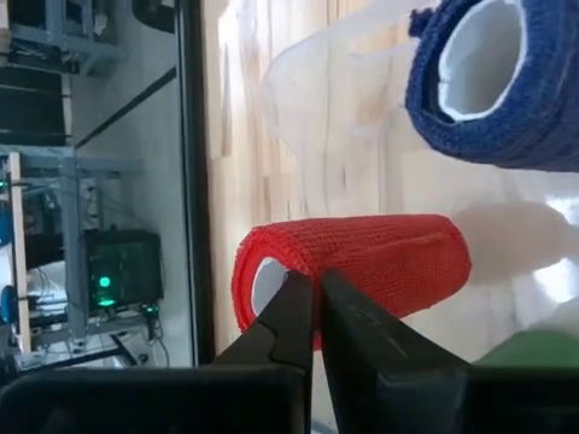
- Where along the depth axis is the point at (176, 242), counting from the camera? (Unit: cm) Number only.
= 245
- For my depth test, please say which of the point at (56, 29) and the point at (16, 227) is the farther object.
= point at (56, 29)
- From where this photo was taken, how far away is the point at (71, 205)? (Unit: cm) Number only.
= 256
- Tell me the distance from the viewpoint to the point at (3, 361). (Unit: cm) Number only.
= 283
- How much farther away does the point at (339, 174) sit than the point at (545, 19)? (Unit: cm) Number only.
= 19
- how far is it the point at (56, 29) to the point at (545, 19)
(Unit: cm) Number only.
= 343
